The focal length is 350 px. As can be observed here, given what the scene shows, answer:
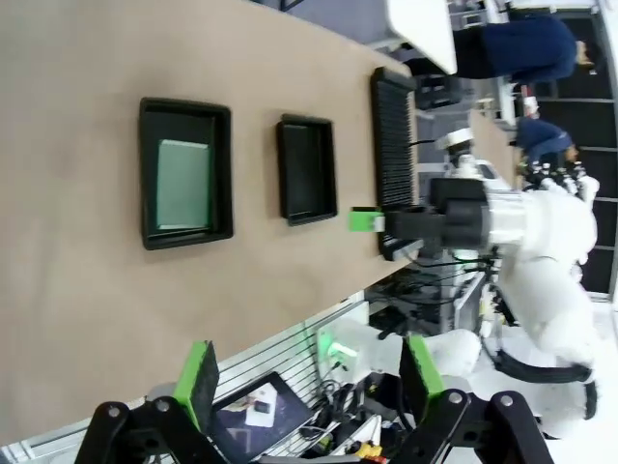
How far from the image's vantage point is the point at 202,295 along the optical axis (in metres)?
0.495

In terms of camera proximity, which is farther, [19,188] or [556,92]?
[556,92]

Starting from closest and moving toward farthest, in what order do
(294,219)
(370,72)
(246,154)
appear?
(246,154) < (294,219) < (370,72)

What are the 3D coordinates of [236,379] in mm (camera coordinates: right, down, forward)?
(-165, 320, 728)

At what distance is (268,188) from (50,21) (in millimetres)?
428

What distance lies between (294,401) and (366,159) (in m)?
0.598

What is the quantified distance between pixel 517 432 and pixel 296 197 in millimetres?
574

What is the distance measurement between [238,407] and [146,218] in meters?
0.510

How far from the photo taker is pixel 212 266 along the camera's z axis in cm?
50.7

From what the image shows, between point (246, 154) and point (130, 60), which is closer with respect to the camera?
point (130, 60)

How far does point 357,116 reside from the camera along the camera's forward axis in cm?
75.7

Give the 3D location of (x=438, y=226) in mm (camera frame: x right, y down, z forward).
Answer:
(151, -12, 390)

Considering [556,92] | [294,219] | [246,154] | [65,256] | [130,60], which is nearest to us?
[65,256]

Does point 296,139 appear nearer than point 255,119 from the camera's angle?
No

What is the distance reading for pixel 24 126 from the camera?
0.281m

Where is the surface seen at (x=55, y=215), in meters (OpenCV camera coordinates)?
(-0.291, -0.025, 0.325)

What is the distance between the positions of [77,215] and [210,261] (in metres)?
0.210

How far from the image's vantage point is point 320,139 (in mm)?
660

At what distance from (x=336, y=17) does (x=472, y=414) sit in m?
2.532

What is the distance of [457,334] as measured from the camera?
2.688 ft

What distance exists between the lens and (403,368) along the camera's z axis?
133 millimetres

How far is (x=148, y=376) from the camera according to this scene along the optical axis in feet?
1.411

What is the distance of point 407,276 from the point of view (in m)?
2.208
